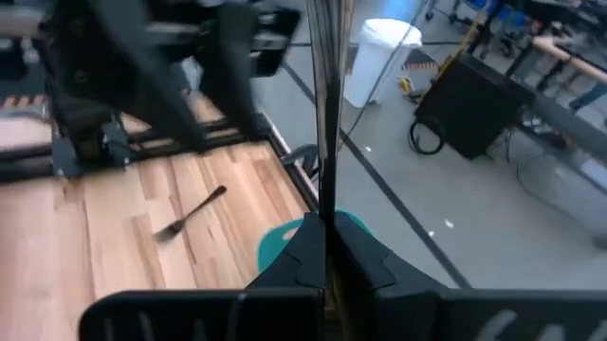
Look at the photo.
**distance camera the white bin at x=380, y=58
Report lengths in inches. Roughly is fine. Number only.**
86

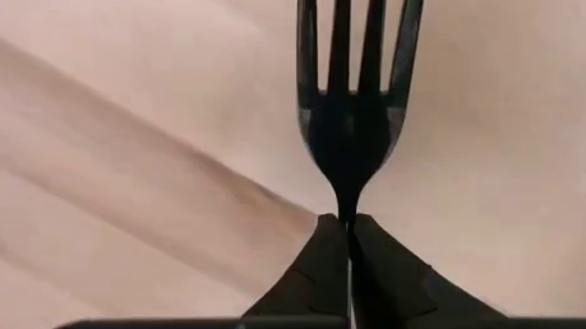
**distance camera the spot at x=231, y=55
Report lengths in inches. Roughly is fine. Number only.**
5

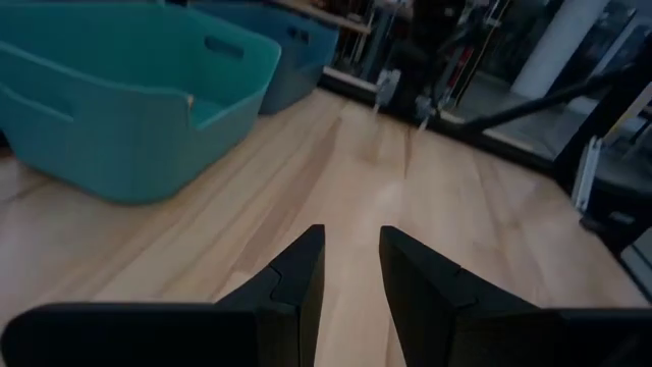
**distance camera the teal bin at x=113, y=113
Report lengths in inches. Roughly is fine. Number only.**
9

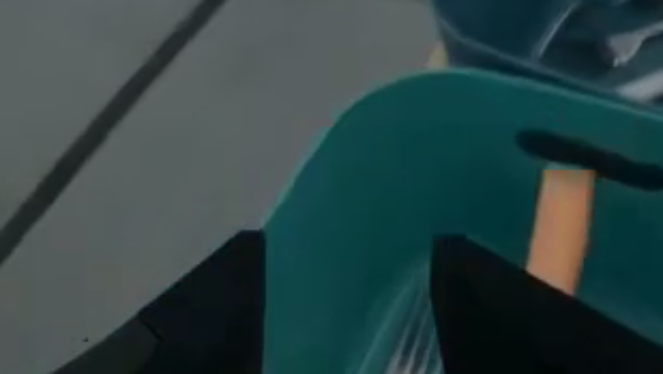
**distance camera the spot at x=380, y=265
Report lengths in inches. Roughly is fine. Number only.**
13

